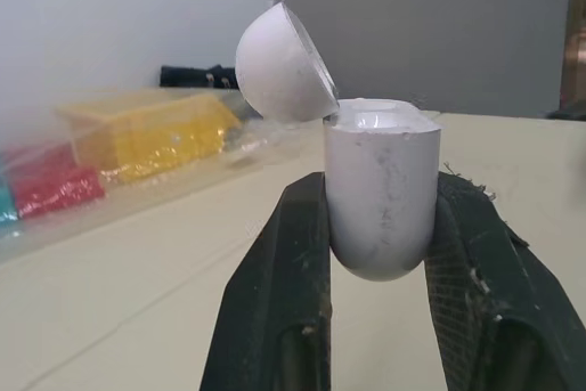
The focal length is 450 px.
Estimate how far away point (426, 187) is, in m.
0.077
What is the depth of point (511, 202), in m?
0.383
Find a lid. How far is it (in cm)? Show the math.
Pixel: (284, 79)
Endpoints: (253, 22), (305, 121)
Apparent span = sqrt((305 - 253)^2 + (121 - 22)^2) = 112 px
Physical span: about 2.0 cm
Distance from the camera = focal length * physical span / apparent span = 450 * 2.0 / 112 = 8.0 cm
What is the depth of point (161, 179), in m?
0.461
